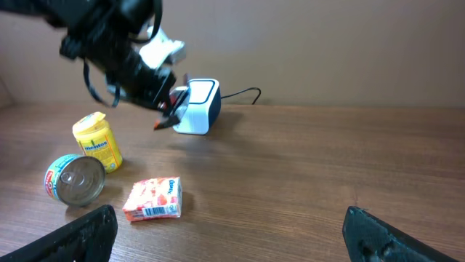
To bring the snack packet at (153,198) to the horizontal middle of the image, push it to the right.
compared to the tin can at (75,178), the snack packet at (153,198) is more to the right in this shot.
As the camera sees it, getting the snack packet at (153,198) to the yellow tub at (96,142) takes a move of 0.117 metres left, 0.071 metres up and 0.072 metres forward.
